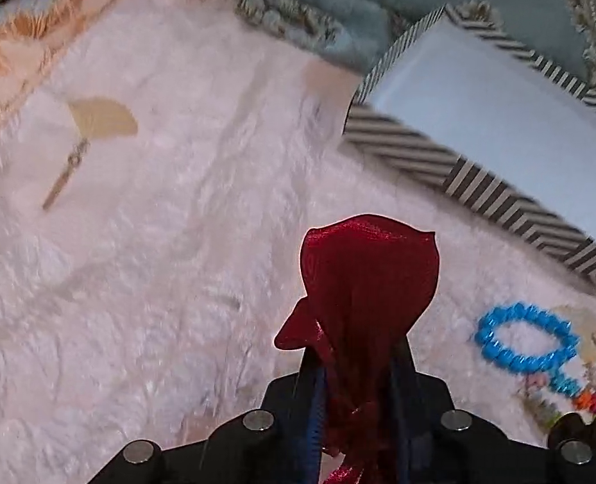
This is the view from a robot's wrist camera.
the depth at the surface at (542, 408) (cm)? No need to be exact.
18 centimetres
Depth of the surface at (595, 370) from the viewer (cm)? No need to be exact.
19 centimetres
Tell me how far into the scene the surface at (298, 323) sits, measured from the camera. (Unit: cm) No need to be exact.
11 centimetres
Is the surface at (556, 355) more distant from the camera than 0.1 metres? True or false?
True
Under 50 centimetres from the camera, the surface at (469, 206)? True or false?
True
